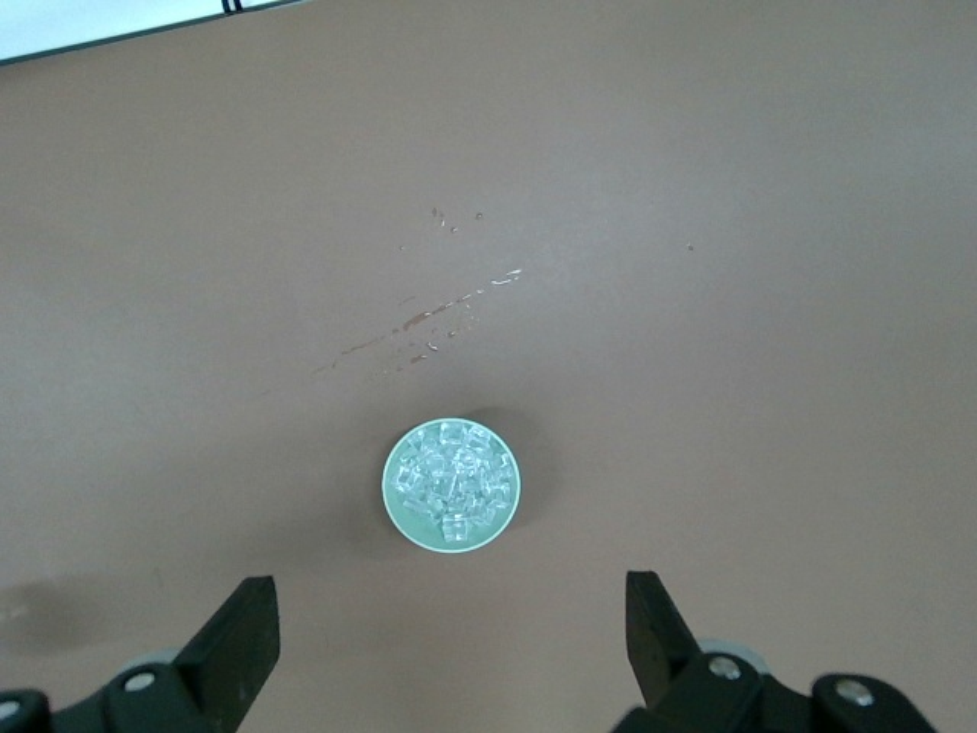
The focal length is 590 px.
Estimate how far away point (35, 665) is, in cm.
63.7
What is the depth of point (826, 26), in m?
0.601
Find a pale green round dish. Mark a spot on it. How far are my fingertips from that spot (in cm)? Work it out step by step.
Where the fingertips would meet: pixel (452, 583), depth ≈ 16.4 cm
Pale green round dish: pixel (425, 530), depth ≈ 58.9 cm
Forward = object depth − fingertip depth = 58.9 − 16.4 = 42.5 cm
Right of the fingertips ≈ -5.6 cm
Down from the fingertips ≈ 10.2 cm
Total distance = √(forward² + right² + down²) = √(42.5² + (-5.6)² + 10.2²) = 44.1 cm
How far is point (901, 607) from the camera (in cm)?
64.8
